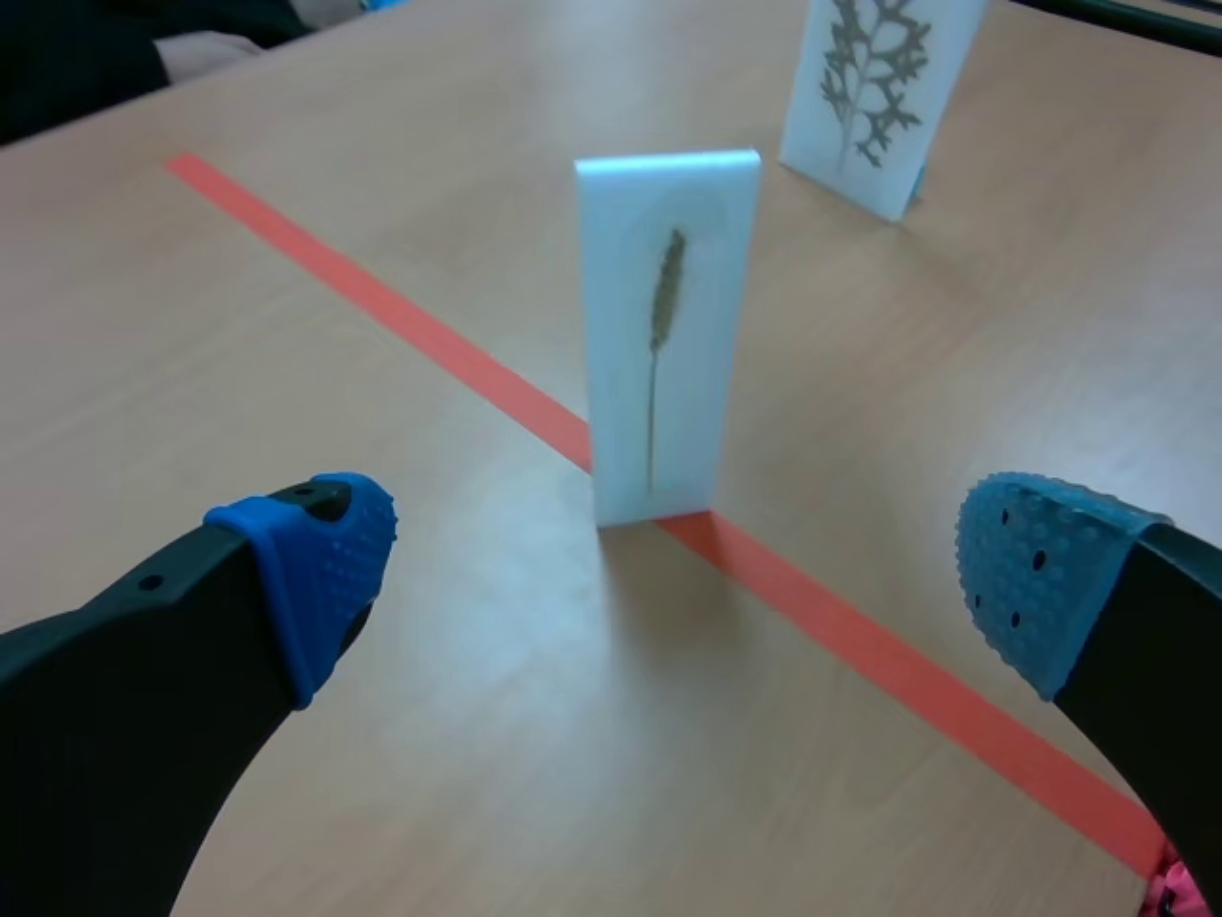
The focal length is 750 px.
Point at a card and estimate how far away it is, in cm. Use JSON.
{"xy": [669, 220], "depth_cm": 20.4}
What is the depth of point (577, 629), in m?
0.269
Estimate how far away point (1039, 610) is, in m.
0.094
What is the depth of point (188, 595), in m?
0.076
